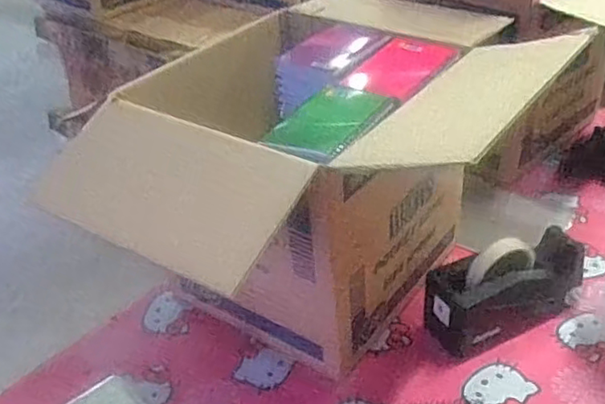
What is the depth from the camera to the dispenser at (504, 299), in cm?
77.0
